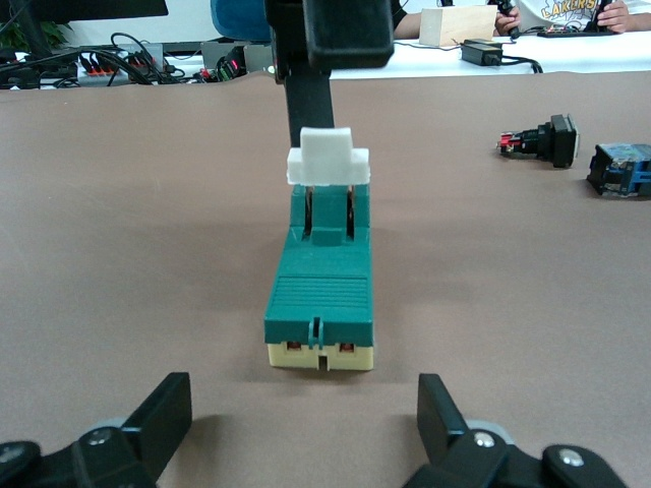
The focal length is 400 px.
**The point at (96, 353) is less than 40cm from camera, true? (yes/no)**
yes

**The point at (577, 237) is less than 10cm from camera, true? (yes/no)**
no

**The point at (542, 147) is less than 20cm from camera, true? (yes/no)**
no

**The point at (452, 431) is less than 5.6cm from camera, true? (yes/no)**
no

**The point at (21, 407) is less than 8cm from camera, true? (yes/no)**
no

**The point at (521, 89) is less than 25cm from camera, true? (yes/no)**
no

